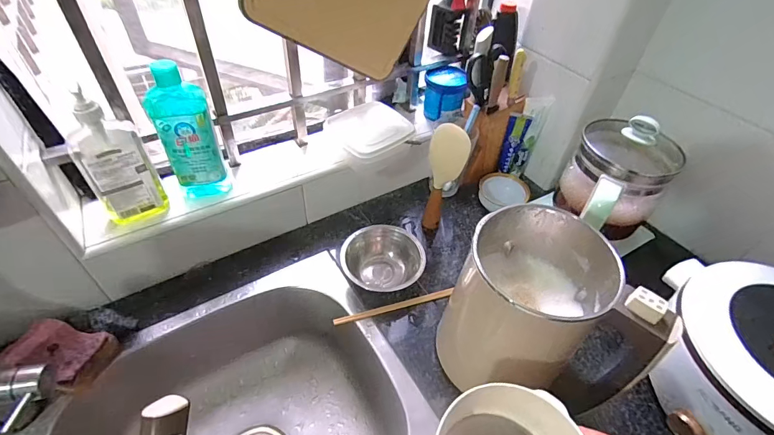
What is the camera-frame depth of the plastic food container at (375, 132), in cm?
71.3
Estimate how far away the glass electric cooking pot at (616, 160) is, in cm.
63.7
